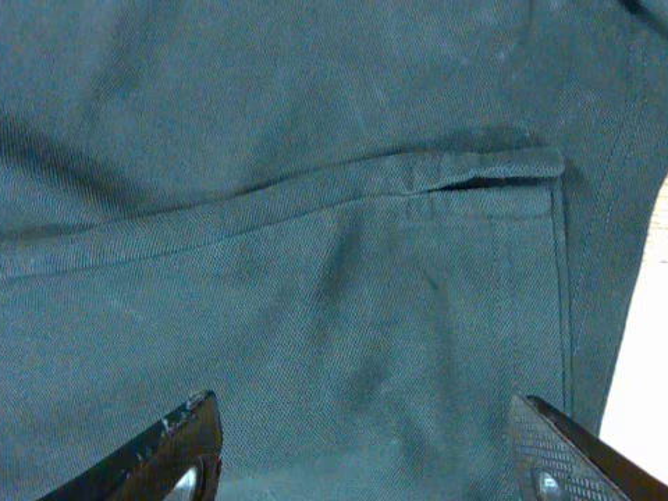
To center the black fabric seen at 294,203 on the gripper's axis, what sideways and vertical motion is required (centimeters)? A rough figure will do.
The gripper should go 3 centimeters left and 2 centimeters up.
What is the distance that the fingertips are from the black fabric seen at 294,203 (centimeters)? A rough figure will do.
I estimate 8 centimeters.
